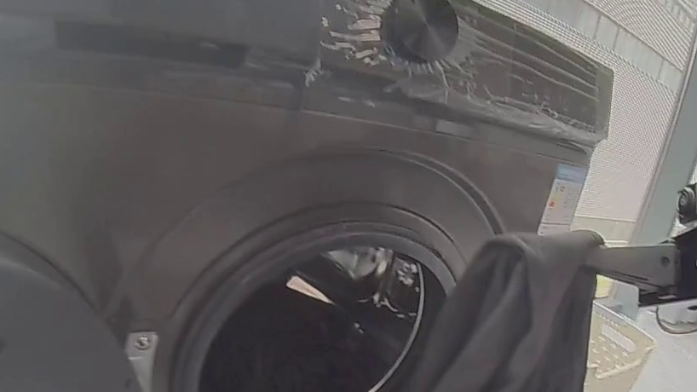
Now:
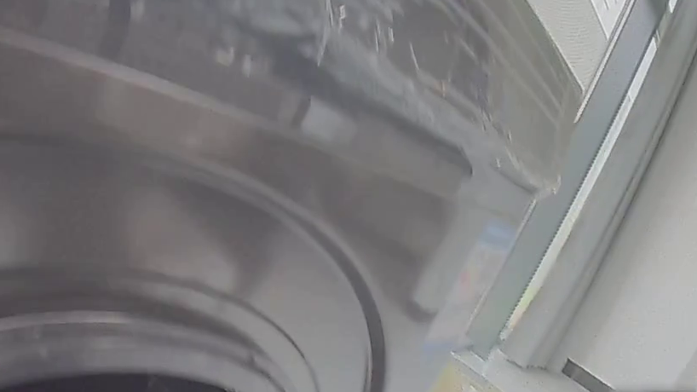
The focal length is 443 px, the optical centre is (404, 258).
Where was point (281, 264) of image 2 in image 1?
[434, 193]
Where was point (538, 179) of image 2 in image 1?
[587, 134]
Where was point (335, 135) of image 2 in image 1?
[455, 131]
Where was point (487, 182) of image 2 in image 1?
[550, 142]
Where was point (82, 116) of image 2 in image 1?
[362, 141]
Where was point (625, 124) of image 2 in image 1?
out of view
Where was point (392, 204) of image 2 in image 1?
[493, 161]
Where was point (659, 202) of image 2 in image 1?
out of view
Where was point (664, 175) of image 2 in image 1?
out of view
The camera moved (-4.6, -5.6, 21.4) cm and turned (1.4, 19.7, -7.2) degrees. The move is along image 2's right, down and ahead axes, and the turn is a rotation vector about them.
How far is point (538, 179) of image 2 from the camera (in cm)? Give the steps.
Match in image 1: (587, 134)
Lens distortion: too large to triangulate
Estimated depth ~ 32.2 cm
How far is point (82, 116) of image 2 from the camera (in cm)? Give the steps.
Match in image 1: (362, 141)
Lens distortion: too large to triangulate
Estimated depth ~ 10.6 cm
